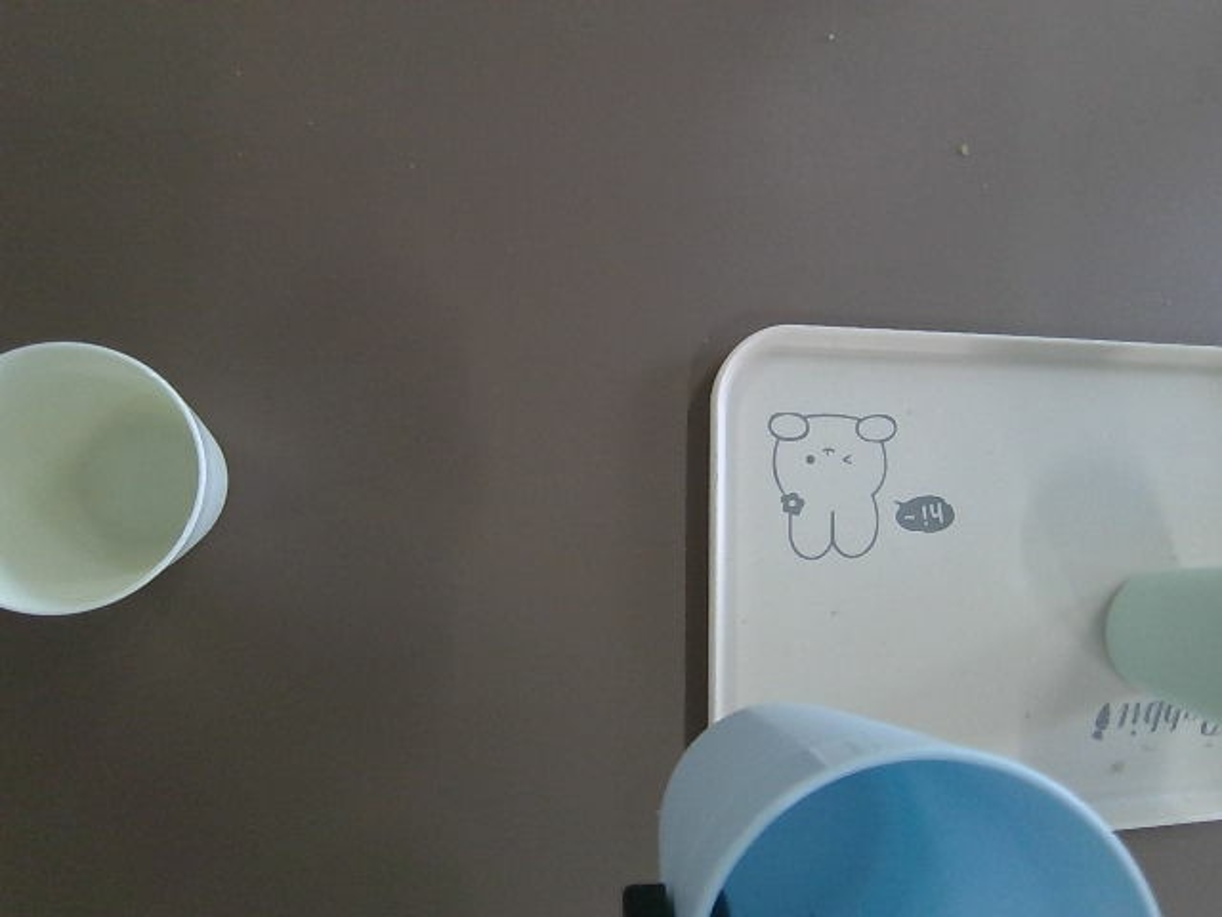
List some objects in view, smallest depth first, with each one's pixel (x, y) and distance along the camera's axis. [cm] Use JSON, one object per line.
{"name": "light green cup", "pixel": [107, 476], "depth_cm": 32.5}
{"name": "light green cup", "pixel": [1163, 631], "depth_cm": 37.7}
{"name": "white tray", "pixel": [932, 533], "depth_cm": 39.5}

